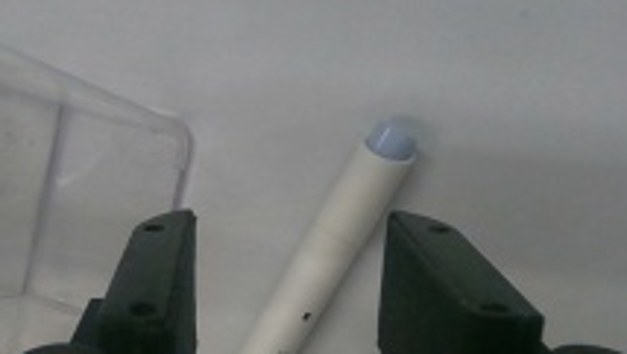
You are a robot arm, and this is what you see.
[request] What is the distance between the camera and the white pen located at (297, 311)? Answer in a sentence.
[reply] The white pen located at (297, 311) is at a depth of 146 mm.
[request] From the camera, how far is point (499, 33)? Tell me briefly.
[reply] Point (499, 33) appears at a camera distance of 153 mm.
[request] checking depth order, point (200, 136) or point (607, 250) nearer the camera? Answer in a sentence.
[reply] Of point (200, 136) and point (607, 250), nearest the camera position is point (607, 250).
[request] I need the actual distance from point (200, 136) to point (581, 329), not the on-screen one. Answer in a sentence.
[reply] A straight line from point (200, 136) to point (581, 329) would be 99 mm long.
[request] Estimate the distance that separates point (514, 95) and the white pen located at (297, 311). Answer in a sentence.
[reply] The segment joining point (514, 95) and the white pen located at (297, 311) has a length of 69 mm.
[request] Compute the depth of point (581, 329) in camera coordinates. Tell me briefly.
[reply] The z-distance from the camera to point (581, 329) is 143 mm.
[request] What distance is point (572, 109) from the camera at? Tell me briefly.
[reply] From the lens, point (572, 109) is about 148 mm away.
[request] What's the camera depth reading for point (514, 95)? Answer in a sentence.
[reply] In this image, the depth of point (514, 95) is roughly 151 mm.
